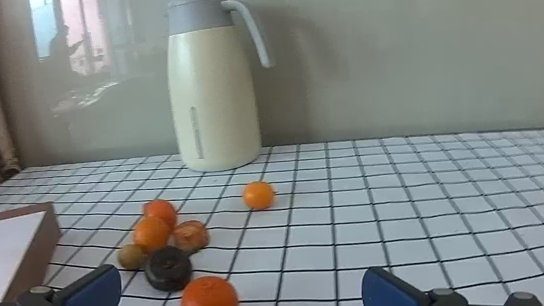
Operator: Could you tell me the width of the brown fruit at x=191, y=237?
Robot: I'd say 0.04 metres.
Operator: Estimate how far from the lens the large orange at x=208, y=303 is.
Robot: The camera is 0.25 metres from the large orange at x=208, y=303.
Operator: distance from camera to the brown fruit at x=191, y=237?
Robot: The depth is 0.36 metres.
